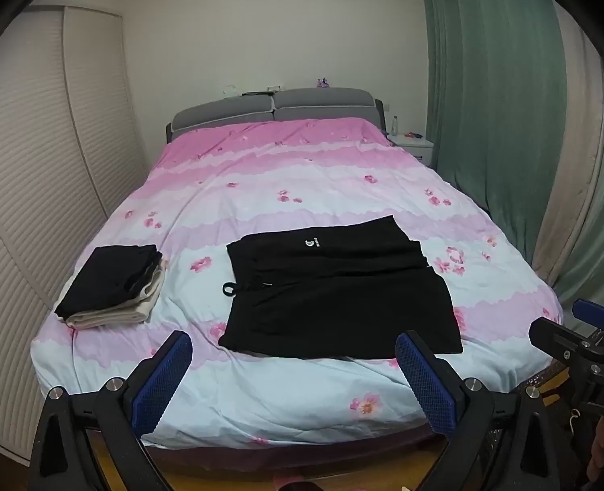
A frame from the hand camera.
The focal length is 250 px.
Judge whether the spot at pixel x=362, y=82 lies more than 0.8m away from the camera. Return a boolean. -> true
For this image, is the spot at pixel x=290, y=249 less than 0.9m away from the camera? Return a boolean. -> true
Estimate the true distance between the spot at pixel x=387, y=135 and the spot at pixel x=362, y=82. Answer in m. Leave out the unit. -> 0.58
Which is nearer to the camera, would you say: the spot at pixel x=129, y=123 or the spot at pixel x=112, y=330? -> spot at pixel x=112, y=330
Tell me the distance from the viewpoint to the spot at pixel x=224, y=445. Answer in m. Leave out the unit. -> 0.33
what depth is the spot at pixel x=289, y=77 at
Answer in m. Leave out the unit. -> 1.83
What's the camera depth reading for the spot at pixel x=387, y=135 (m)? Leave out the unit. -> 2.16
